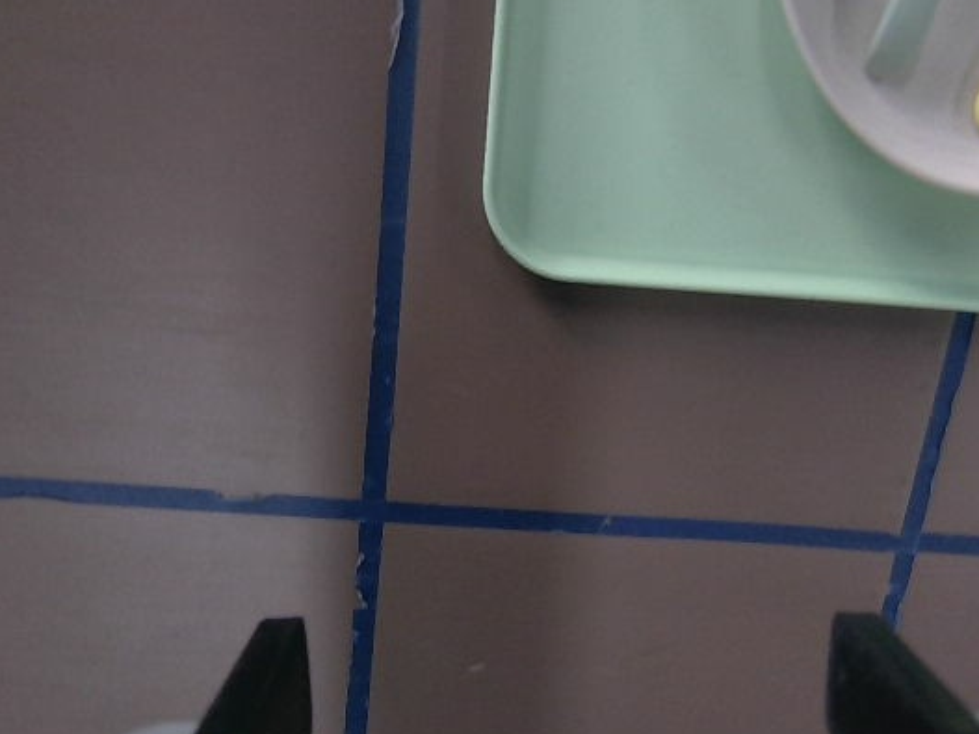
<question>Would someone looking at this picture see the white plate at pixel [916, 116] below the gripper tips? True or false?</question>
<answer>False.</answer>
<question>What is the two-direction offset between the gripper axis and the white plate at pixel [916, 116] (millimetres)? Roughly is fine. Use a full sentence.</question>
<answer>The lateral and vertical move bringing the gripper in line with the white plate is 147mm right and 121mm up.</answer>
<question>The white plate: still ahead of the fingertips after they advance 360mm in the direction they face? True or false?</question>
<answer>false</answer>
